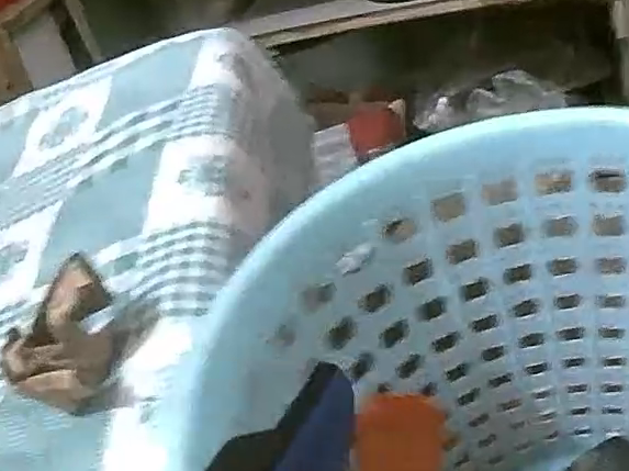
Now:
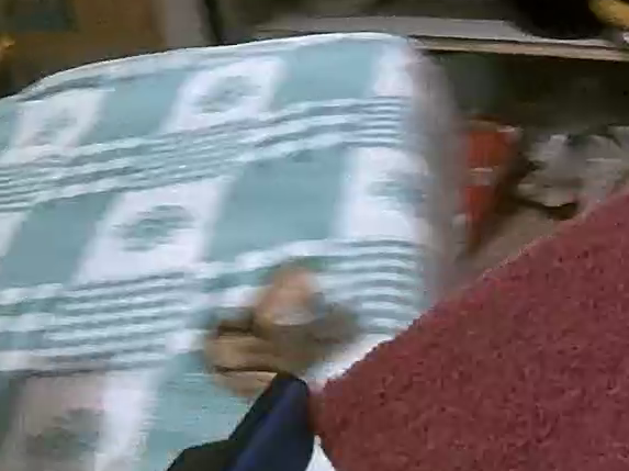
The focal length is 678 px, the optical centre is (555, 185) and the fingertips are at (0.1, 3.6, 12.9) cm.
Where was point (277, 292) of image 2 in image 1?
[56, 291]
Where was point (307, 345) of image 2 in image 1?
[109, 339]
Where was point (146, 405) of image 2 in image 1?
out of view
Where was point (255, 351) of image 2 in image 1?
[45, 355]
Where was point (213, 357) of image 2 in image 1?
[7, 369]
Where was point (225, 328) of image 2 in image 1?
[21, 340]
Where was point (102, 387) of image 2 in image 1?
out of view
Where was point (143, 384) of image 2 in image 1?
out of view
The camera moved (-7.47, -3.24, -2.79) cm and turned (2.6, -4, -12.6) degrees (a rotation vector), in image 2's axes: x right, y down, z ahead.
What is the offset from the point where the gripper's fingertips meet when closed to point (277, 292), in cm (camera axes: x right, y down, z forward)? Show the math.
Match in image 1: (56, 291)
Lens distortion: too large to triangulate
Estimated depth: about 25.1 cm
Right of the camera: about -11.1 cm
Down from the camera: about 4.3 cm
Offset = (right, down, depth) - fingertips = (-11.1, 4.3, 25.1) - (0.1, 3.6, 12.9) = (-11.2, 0.7, 12.2) cm
If I closed now, would that point be between the fingertips? no
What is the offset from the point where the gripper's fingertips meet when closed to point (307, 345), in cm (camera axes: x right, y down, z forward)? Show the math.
Match in image 1: (109, 339)
Lens distortion: too large to triangulate
Estimated depth: about 26.3 cm
Right of the camera: about -10.3 cm
Down from the camera: about 6.6 cm
Offset = (right, down, depth) - fingertips = (-10.3, 6.6, 26.3) - (0.1, 3.6, 12.9) = (-10.4, 3.0, 13.4) cm
If I closed now, would that point be between the fingertips? no
